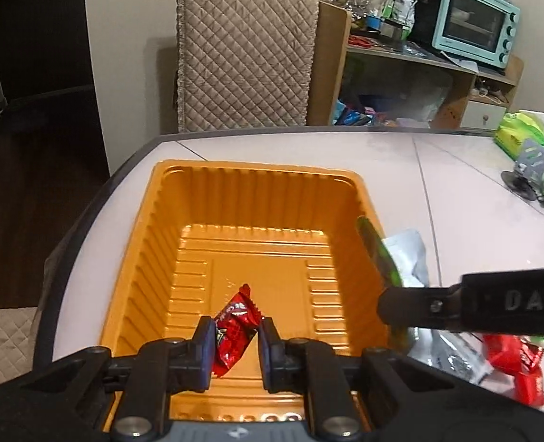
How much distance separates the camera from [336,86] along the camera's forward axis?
39.58 inches

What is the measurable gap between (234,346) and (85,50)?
2778 millimetres

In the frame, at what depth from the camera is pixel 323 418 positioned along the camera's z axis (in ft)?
0.201

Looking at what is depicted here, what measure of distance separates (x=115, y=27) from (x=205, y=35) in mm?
384

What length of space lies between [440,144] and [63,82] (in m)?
2.729

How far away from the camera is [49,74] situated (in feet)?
7.272

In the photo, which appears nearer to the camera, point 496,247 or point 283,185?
point 283,185

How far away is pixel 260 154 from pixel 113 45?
3.144ft

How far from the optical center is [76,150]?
1786 millimetres

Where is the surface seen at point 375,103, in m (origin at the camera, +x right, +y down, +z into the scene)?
(0.419, -0.472, 1.329)

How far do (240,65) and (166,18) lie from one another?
0.351 meters

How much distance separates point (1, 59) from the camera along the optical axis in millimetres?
2002

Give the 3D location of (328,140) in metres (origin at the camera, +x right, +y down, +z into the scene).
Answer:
(0.094, -0.133, 0.571)

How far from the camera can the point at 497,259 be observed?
40.7 cm

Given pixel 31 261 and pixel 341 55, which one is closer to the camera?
pixel 341 55

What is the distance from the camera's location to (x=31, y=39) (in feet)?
6.537

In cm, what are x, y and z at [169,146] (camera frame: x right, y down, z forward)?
(-15.1, -11.1, 50.3)

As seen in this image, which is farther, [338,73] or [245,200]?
[338,73]

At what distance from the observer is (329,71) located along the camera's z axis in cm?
101.8

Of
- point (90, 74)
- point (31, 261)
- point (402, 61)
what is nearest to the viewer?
point (31, 261)

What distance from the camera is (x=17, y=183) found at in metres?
1.534

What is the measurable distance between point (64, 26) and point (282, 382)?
285.0 centimetres

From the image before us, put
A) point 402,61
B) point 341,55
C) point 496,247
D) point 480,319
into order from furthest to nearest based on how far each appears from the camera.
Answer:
point 402,61 > point 341,55 > point 496,247 > point 480,319
